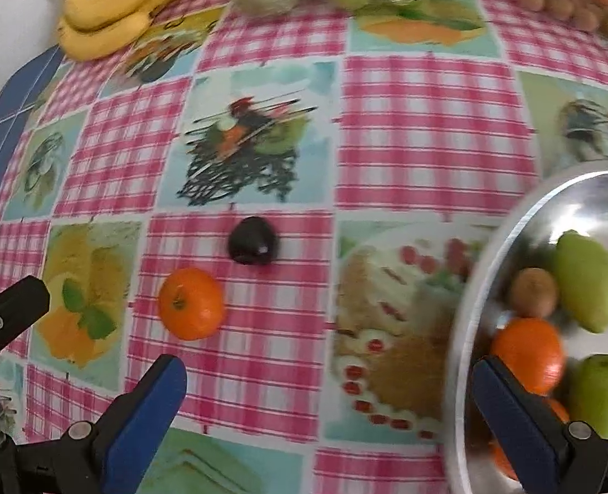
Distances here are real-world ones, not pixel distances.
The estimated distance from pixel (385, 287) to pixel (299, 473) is 0.104 m.
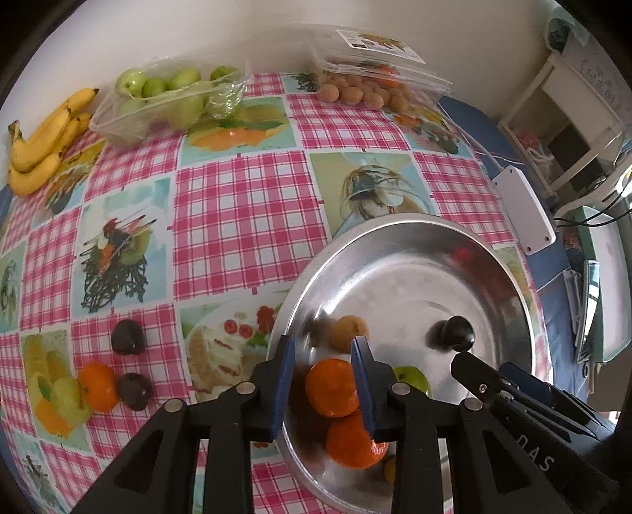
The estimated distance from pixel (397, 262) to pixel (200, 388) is 0.169 m.
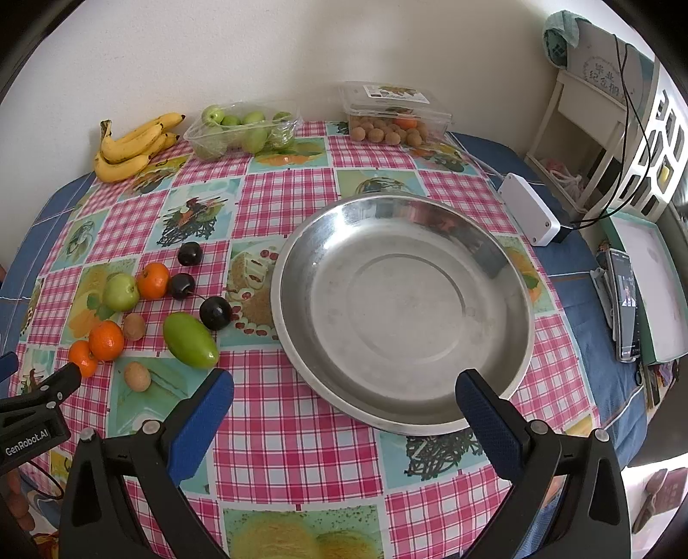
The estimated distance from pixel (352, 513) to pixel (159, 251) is 0.315 m.
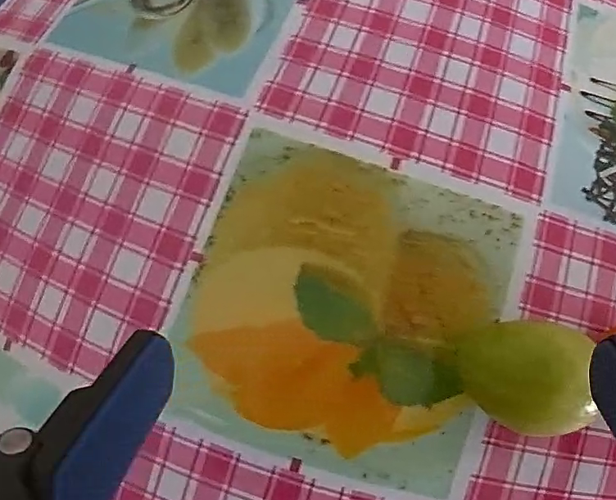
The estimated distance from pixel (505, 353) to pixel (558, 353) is 0.016 m.
